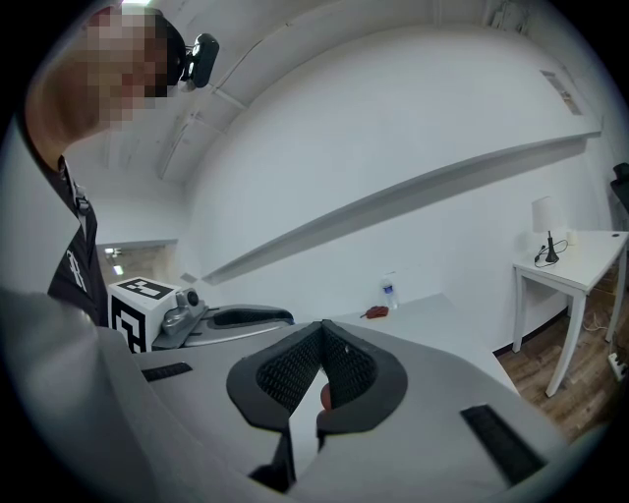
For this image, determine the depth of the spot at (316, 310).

about 43.8 in

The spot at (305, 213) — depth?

about 36.4 in

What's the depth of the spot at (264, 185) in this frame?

about 41.5 in

